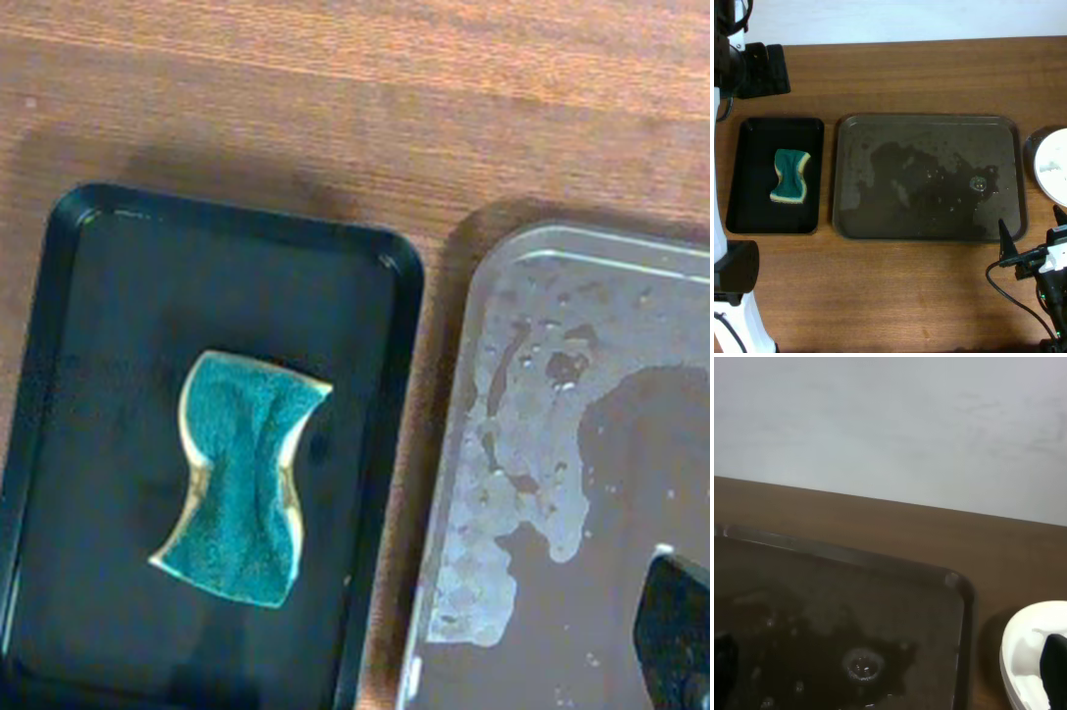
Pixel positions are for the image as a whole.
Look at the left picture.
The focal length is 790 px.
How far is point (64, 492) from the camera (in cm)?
42.0
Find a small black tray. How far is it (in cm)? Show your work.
Location: (88, 377)
Endpoints: (9, 451), (384, 513)
Apparent span = sqrt((384 - 9)**2 + (513 - 451)**2) = 380 px
Physical span ~ 19.8 cm
Depth = focal length * physical span / apparent span = 790 * 19.8 / 380 = 41.2 cm
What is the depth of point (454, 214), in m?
0.43
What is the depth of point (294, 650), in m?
0.41
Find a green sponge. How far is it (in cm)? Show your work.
Location: (248, 478)
Endpoints: (217, 598), (262, 359)
Apparent span = sqrt((262 - 217)**2 + (598 - 359)**2) = 243 px
Physical span ~ 12.0 cm
Depth = focal length * physical span / apparent span = 790 * 12.0 / 243 = 39.0 cm
